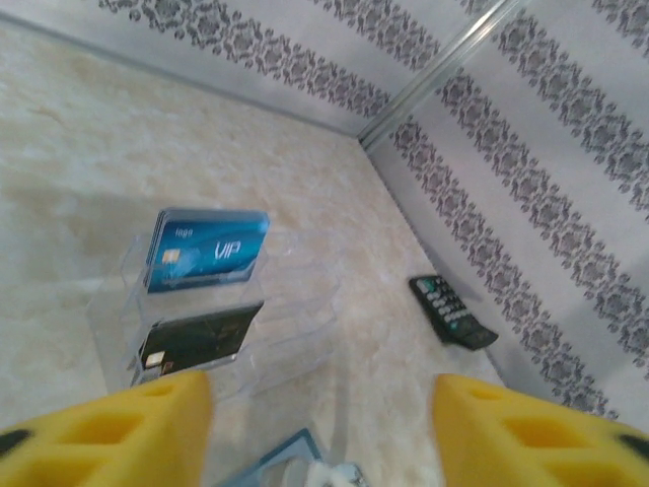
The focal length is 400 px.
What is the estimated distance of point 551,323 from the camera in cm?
68.9

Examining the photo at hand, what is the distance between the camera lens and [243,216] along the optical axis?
0.932ft

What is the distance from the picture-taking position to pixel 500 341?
2.441ft

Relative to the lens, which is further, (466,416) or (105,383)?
(105,383)

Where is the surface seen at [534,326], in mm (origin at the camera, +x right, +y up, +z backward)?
(387, -141, -706)

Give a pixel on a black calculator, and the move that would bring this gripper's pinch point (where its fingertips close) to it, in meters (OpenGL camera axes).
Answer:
[451,312], offset (0.212, -0.071, -0.538)

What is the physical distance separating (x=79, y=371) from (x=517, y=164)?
0.736 m

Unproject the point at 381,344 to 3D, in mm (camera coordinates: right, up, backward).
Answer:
(81, -124, -506)

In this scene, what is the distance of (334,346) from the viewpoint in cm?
44.5

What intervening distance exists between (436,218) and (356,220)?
10.12 inches

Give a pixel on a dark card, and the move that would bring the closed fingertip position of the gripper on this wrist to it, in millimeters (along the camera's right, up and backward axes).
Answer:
[198,340], offset (-82, -30, -178)

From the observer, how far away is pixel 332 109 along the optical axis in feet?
2.604

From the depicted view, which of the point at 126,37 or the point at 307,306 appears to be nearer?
the point at 307,306

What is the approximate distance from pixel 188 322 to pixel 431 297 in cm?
45.6

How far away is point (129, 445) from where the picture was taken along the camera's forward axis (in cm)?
6.1

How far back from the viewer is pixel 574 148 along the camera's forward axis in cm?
66.5

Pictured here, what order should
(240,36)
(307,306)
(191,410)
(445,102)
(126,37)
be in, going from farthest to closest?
(445,102) → (240,36) → (126,37) → (307,306) → (191,410)

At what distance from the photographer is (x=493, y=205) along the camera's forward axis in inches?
29.67

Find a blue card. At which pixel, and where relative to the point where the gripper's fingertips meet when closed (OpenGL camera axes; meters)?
[208,249], offset (-0.075, 0.033, -0.177)

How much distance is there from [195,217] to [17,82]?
10.42 inches

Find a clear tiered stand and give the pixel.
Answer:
[294, 340]
